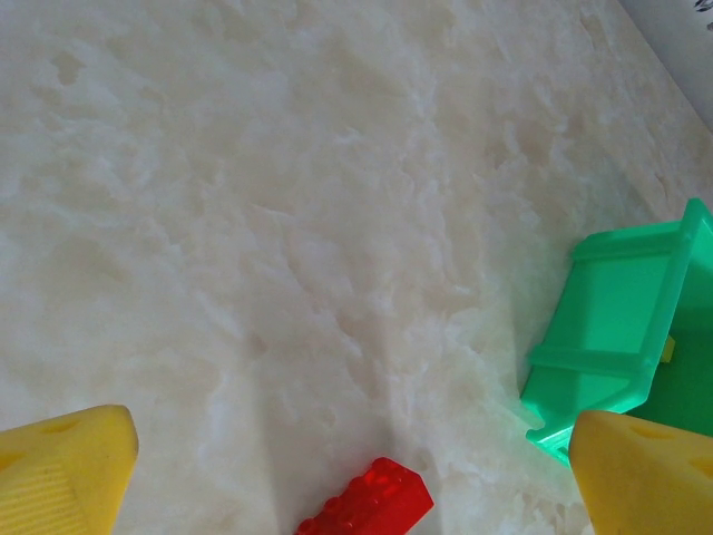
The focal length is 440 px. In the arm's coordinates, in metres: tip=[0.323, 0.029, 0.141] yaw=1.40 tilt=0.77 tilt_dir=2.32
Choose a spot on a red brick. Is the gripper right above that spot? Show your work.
Red brick: pixel (365, 504)
Going straight down, the gripper lands at: (211, 375)
Offset right in the picture ≈ 0.072 m
Offset up in the picture ≈ -0.063 m
Picture right, in the arm's axes = (cos(yaw), sin(yaw)) = (cos(1.40), sin(1.40)) = (0.170, 0.985)
Picture up, in the arm's axes = (-sin(yaw), cos(yaw)) = (-0.985, 0.170)
Move = offset right · picture right + offset up · picture up = 0.072 · (0.170, 0.985) + (-0.063) · (-0.985, 0.170) = (0.074, 0.060) m
Goal = tip + move = (0.323, 0.029) + (0.074, 0.060) = (0.397, 0.089) m
Length of the move = √(0.074² + 0.060²) = 0.095 m
Lined up (within 0.02 m)? 0.095 ≥ 0.02, so no
